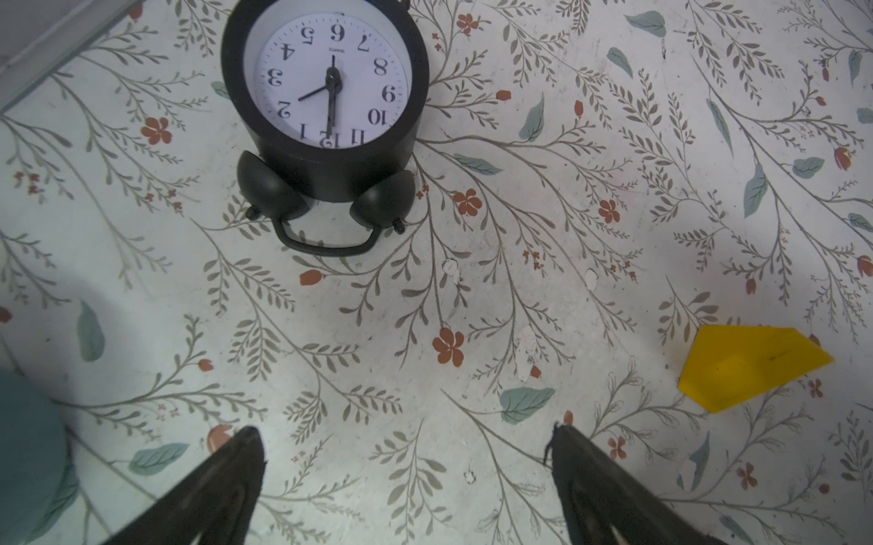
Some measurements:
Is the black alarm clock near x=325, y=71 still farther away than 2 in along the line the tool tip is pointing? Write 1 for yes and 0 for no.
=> 1
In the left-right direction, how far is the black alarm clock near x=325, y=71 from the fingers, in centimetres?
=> 3.7 left
